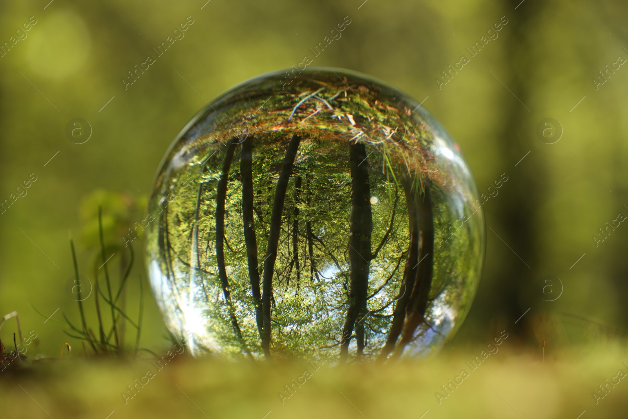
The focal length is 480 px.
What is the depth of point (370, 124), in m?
0.119
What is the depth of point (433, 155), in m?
0.124
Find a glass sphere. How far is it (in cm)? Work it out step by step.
Position in the image: (314, 224)
Edges: (148, 218), (482, 226)
Apparent size = √((482 − 148)² + (226 − 218)²) = 334 px
True size ≈ 8.0 cm
Depth = focal length × true size / apparent size = 480 × 8.0 / 334 = 11.5 cm
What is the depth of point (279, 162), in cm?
11.2
